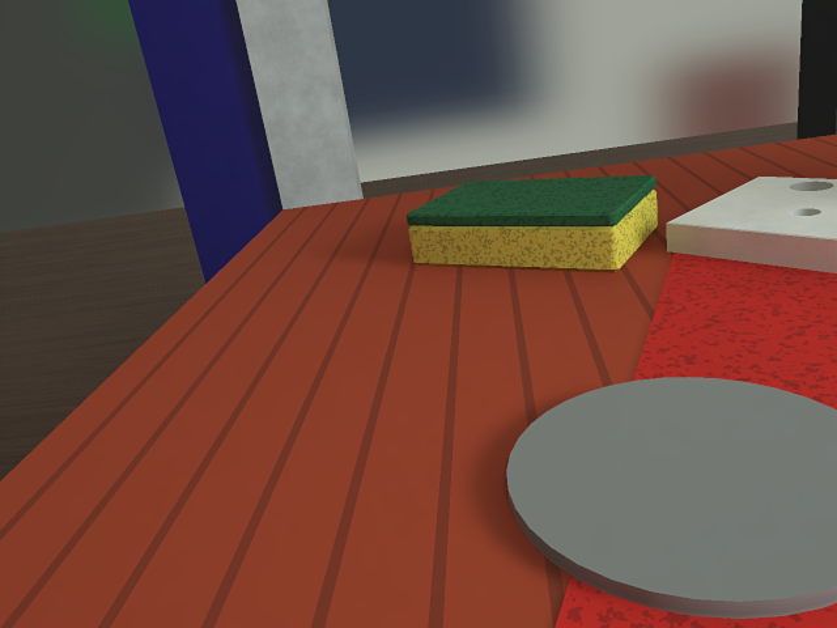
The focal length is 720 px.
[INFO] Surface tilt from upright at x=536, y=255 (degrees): 0°
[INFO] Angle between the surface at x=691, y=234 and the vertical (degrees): 0°
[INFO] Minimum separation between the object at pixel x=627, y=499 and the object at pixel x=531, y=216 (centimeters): 10 cm
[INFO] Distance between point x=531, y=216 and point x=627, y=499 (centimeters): 18 cm
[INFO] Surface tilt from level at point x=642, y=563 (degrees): 0°
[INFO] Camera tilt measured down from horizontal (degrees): 21°
